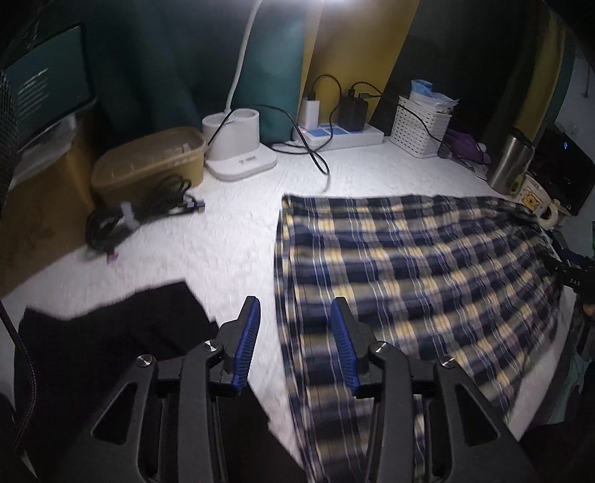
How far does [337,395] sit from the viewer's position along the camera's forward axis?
0.131 m

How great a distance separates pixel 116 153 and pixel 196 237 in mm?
198

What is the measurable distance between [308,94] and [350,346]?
0.411 metres

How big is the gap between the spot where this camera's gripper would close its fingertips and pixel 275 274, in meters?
0.071

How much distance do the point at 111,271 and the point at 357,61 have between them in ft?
1.601

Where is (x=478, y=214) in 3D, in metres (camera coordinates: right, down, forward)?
(0.265, -0.045, 0.248)

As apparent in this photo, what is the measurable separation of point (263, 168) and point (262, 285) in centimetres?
18.9

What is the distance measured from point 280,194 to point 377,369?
24.6 cm

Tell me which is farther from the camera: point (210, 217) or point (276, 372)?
point (210, 217)

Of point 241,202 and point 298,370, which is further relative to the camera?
point 241,202

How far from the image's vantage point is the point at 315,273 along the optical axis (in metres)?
0.198

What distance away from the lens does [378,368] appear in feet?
0.231

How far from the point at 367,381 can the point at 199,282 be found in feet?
0.549

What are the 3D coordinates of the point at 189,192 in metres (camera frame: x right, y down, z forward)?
(-0.140, -0.069, 0.271)

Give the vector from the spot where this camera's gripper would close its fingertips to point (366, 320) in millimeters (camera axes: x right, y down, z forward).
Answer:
(57, 26, 40)

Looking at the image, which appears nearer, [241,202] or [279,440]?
[279,440]

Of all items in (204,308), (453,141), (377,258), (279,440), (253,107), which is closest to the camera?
(279,440)

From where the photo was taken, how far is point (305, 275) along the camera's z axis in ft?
0.643

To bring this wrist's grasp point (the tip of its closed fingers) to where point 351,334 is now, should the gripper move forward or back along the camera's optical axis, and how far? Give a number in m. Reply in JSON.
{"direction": "back", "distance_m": 0.045}

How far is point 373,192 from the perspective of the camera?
308 mm

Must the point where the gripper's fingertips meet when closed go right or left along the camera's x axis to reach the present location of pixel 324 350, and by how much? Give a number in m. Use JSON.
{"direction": "right", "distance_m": 0.021}

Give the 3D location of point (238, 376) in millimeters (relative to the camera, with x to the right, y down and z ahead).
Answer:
(-20, 46, 68)

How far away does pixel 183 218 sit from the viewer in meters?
0.239

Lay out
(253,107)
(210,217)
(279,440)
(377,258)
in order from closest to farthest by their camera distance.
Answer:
(279,440) → (377,258) → (210,217) → (253,107)

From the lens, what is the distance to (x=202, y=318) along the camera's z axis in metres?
0.164

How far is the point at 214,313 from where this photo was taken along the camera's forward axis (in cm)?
17.3

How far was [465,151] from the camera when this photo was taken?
413 millimetres
